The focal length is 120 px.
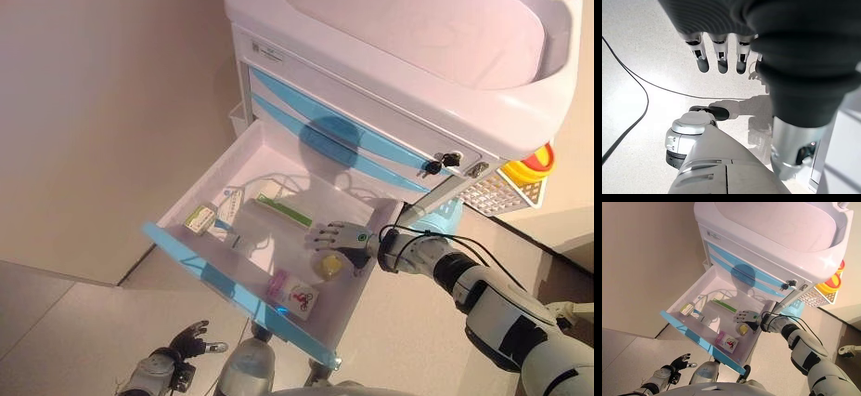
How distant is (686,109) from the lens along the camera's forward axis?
62.0 centimetres
